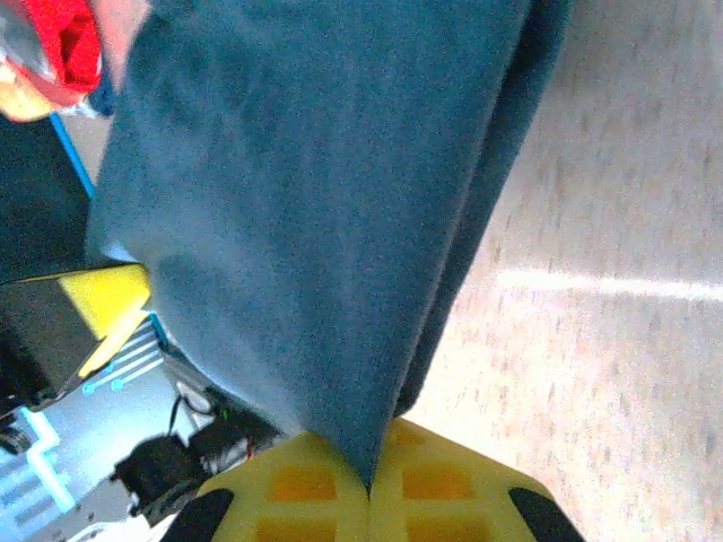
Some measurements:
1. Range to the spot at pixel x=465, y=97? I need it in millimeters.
It's about 119 millimeters away.
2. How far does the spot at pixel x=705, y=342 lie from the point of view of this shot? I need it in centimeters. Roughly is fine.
14 centimeters.
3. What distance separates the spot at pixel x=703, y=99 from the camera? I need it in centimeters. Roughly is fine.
Somewhere near 11 centimeters.
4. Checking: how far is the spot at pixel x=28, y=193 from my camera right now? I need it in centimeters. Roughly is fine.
Around 67 centimeters.
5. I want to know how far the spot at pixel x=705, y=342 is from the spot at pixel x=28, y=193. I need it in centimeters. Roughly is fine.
83 centimeters or so.
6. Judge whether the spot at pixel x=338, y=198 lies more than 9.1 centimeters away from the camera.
Yes.
